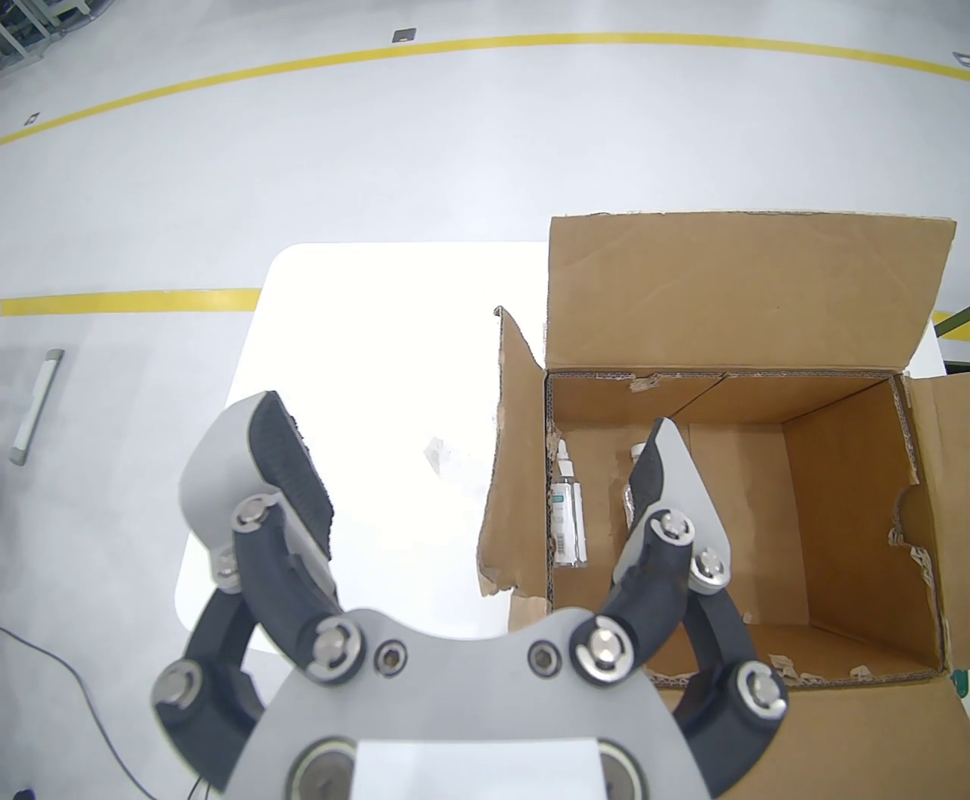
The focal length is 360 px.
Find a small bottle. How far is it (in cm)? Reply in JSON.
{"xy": [567, 515], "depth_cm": 39.2}
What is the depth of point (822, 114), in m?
1.313
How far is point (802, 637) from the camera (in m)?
0.322
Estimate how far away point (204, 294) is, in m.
1.367
